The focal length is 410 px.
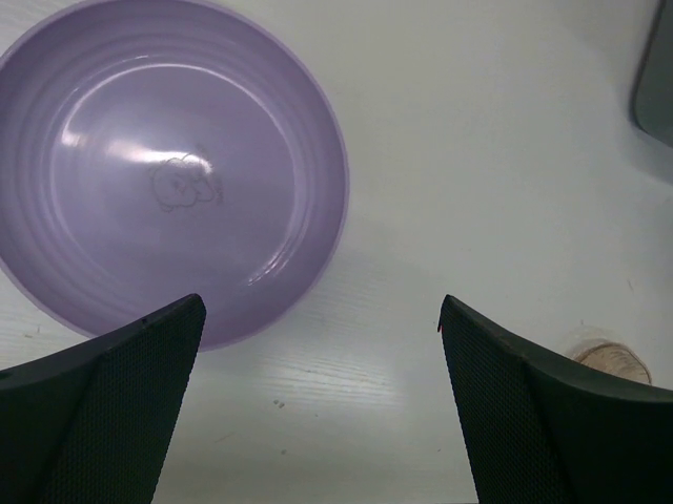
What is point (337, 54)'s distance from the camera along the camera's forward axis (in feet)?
0.900

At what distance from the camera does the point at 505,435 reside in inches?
3.54

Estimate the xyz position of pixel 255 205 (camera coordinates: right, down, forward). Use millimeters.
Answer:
(-53, -33, 270)

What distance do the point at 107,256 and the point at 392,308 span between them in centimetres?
20.0

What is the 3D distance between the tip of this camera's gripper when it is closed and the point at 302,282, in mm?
127

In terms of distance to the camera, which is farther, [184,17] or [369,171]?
[369,171]

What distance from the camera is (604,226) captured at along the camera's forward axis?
39.3cm

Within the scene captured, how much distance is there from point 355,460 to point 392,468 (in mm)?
38

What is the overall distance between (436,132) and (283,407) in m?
0.235

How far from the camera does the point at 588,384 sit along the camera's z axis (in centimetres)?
7.2

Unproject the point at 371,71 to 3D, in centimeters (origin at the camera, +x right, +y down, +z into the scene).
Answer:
(2.4, -12.8, 28.5)

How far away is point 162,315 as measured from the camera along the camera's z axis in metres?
0.118

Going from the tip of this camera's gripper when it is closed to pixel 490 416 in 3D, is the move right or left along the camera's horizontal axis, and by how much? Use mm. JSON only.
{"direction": "right", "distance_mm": 43}

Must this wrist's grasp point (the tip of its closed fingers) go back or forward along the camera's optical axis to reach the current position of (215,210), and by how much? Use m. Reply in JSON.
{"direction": "forward", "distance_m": 0.112}

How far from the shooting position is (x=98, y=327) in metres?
0.235

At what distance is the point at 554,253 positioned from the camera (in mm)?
375

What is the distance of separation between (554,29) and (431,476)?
39.5 cm

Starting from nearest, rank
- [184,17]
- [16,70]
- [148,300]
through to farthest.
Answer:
[16,70], [184,17], [148,300]

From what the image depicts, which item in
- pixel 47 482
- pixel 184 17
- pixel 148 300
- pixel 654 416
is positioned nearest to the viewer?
pixel 654 416

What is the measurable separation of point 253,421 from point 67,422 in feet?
0.785

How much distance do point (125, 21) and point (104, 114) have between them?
0.051 m

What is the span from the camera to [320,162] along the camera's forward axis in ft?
0.917

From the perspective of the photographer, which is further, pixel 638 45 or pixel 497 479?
pixel 638 45

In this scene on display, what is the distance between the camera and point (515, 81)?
329 millimetres

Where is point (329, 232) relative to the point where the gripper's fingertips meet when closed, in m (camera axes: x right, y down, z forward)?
(0.001, -0.032, 0.130)

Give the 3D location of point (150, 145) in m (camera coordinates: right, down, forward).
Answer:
(-0.110, -0.065, 0.242)

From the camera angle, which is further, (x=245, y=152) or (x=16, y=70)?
(x=245, y=152)
